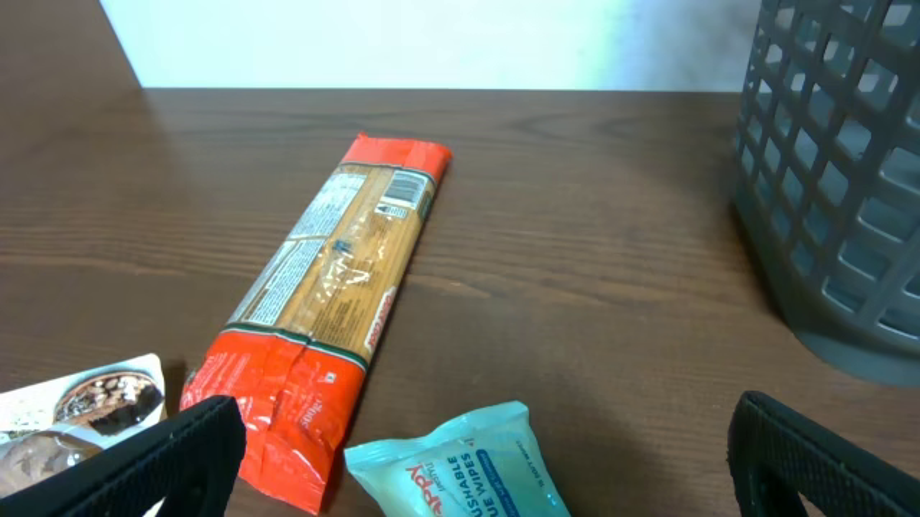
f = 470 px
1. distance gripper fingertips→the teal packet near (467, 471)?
~97 mm
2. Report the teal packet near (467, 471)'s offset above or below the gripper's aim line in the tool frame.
down: 81 mm
